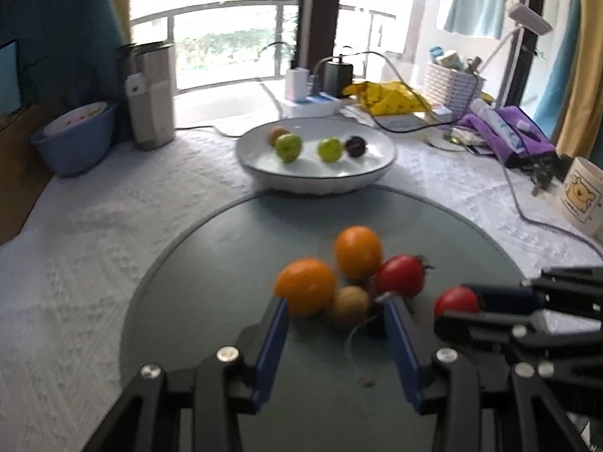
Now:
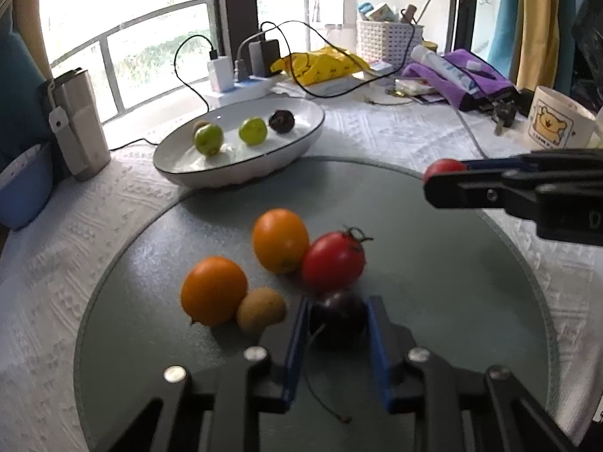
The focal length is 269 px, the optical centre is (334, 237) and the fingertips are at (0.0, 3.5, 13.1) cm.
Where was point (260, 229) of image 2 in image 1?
[343, 241]
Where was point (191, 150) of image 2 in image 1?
[269, 152]
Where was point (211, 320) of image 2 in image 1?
[303, 312]
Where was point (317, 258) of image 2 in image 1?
[390, 274]
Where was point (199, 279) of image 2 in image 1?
[296, 275]
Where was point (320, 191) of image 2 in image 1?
[384, 217]
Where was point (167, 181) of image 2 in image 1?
[242, 175]
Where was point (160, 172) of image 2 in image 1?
[243, 165]
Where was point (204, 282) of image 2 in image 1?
[301, 278]
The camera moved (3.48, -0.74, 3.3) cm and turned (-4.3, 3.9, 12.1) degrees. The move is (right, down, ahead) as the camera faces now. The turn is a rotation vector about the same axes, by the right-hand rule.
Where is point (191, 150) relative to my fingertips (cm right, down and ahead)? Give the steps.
Same point in image 1: (269, 152)
Lens distortion: too large to triangulate
Depth by eye ≈ 25.7 cm
Right of the camera ≈ -15.8 cm
Down from the camera ≈ -9.6 cm
Offset = (right, down, depth) - fingertips = (-15.8, -9.6, 25.7) - (0.0, 3.5, 13.1) = (-15.8, -13.1, 12.6) cm
Between the fingers? no
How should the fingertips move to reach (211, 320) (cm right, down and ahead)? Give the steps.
Same point in image 1: (303, 312)
Lens distortion: too large to triangulate
Depth by eye ≈ 11.3 cm
Right of the camera ≈ -5.8 cm
Down from the camera ≈ 4.0 cm
Offset = (right, down, depth) - fingertips = (-5.8, 4.0, 11.3) - (0.0, 3.5, 13.1) = (-5.8, 0.5, -1.8) cm
Between the fingers? no
